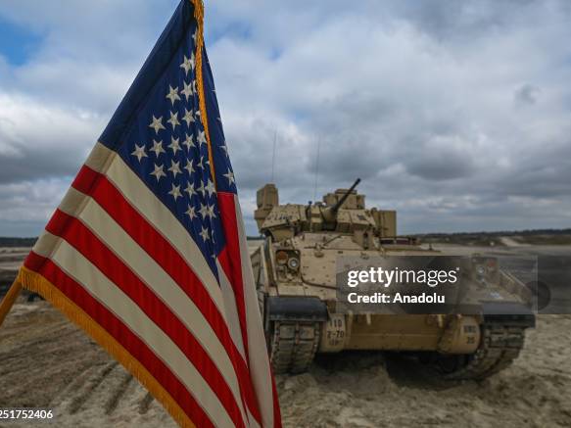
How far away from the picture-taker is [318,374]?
6.97 metres

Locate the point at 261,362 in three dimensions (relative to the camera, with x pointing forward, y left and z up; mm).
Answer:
(2696, 148, -898)

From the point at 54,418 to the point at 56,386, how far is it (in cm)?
114

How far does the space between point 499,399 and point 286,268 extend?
3.44m

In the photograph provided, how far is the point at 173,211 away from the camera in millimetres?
2369

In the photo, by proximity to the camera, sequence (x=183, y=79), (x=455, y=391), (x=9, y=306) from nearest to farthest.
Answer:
(x=9, y=306) → (x=183, y=79) → (x=455, y=391)

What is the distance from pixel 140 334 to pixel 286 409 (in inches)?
149

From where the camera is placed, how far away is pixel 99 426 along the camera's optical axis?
4906mm

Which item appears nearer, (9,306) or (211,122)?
(9,306)

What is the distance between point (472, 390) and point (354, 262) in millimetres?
2496

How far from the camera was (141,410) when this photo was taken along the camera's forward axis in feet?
17.6

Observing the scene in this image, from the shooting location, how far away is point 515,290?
6.81m

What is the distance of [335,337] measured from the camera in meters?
6.02

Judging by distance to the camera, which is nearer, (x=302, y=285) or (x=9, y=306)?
(x=9, y=306)

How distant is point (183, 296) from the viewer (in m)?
2.36

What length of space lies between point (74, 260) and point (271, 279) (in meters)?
4.55

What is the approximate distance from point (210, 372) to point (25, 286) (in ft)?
3.30

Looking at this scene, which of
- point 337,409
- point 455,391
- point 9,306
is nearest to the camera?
point 9,306

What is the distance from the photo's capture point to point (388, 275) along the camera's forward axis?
682 centimetres

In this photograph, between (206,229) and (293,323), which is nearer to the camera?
(206,229)

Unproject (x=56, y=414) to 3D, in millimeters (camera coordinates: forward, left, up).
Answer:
(5210, 2682, -2350)

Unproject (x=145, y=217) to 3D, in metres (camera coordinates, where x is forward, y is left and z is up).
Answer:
(2.28, 0.72, -0.02)

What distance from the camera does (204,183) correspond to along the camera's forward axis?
2516 mm
